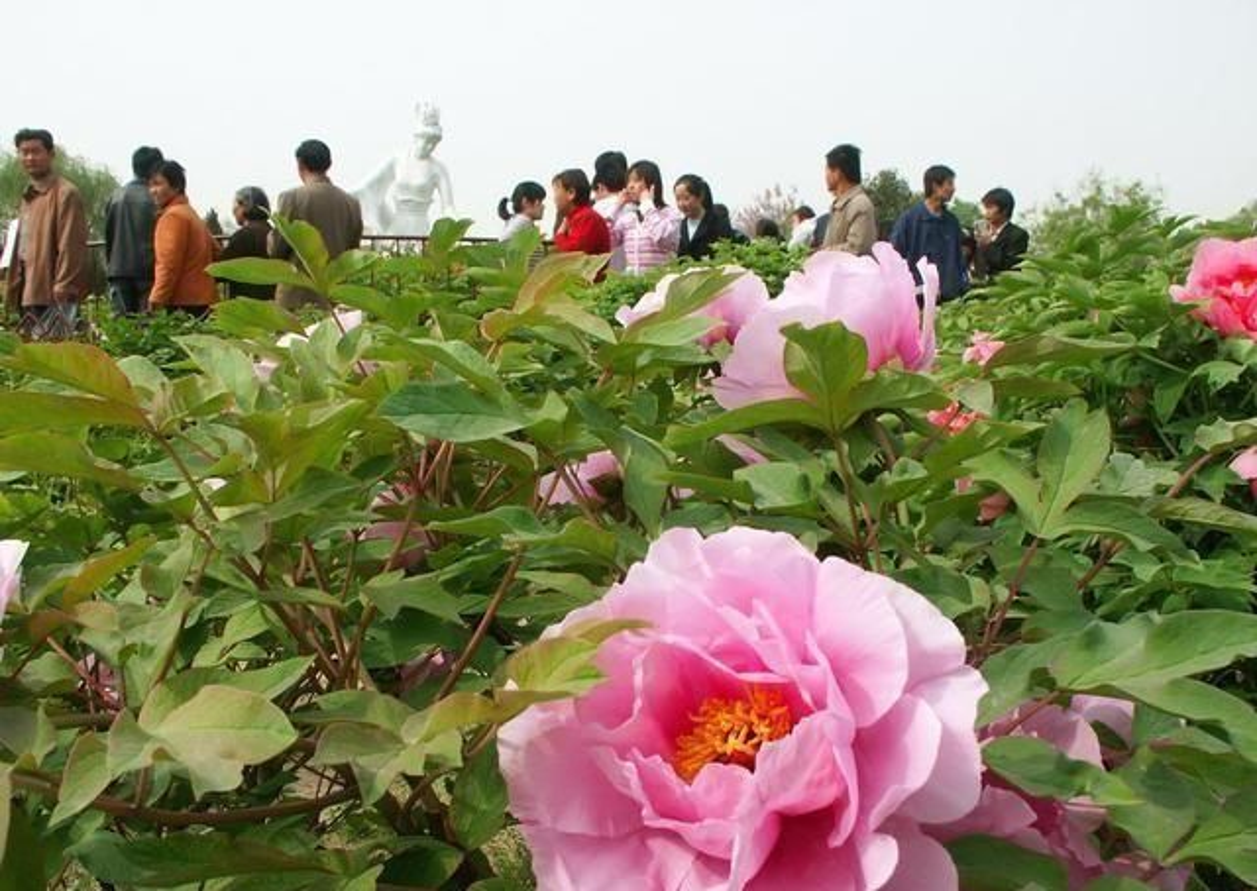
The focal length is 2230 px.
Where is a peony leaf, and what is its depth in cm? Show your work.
Pixel: (450, 413)
Edge pixels: (382, 403), (527, 422)
Apparent size = √((527 - 382)² + (422 - 403)²) = 146 px
Real size ≈ 7.7 cm
Depth = focal length × real size / apparent size = 2230 × 7.7 / 146 = 117.6 cm
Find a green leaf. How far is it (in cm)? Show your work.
Pixel: (222, 678)
Edge pixels: (144, 703), (313, 660)
Apparent size = √((313 - 144)² + (703 - 660)²) = 174 px
Real size ≈ 8.3 cm
Depth = focal length × real size / apparent size = 2230 × 8.3 / 174 = 106.4 cm
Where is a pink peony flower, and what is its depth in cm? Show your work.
Pixel: (835, 301)
Edge pixels: (713, 383), (937, 277)
Apparent size = √((937 - 713)² + (383 - 277)²) = 248 px
Real size ≈ 14.0 cm
Depth = focal length × real size / apparent size = 2230 × 14.0 / 248 = 125.9 cm
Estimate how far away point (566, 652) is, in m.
0.99
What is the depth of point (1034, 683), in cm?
111.4
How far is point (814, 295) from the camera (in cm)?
125.7
